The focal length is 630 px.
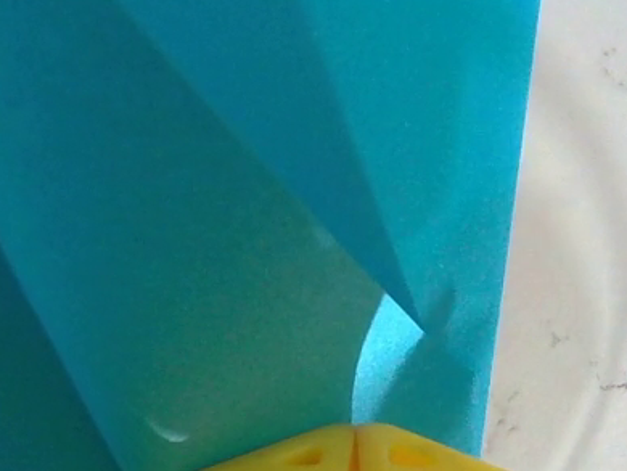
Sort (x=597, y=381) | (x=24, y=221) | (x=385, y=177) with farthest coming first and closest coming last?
(x=597, y=381) > (x=385, y=177) > (x=24, y=221)

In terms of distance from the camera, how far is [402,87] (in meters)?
0.077

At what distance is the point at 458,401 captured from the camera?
103 millimetres

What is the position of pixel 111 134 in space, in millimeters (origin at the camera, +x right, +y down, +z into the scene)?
(-18, -9, 58)

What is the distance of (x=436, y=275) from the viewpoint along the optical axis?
90 millimetres

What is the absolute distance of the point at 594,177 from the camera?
0.368ft

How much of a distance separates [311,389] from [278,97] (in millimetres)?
37

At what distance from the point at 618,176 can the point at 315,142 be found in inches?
2.89

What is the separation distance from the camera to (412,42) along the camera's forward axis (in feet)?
0.251

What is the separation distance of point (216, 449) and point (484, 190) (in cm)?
5.2

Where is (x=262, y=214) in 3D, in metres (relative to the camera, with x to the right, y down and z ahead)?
(-0.005, -0.002, 0.070)

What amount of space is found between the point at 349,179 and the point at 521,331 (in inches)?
2.11

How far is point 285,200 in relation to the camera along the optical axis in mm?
71

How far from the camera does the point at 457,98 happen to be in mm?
84

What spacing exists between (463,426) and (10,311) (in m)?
0.076

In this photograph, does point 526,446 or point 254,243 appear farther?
point 526,446

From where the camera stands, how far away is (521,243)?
0.103 m

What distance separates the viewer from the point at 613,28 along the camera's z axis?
10.3cm

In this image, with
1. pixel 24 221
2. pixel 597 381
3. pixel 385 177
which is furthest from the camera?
pixel 597 381

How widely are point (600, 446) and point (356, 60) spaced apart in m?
0.121

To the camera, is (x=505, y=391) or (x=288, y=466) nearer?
(x=288, y=466)

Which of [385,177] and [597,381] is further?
[597,381]

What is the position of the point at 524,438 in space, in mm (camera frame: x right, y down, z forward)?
(42, 41, 122)
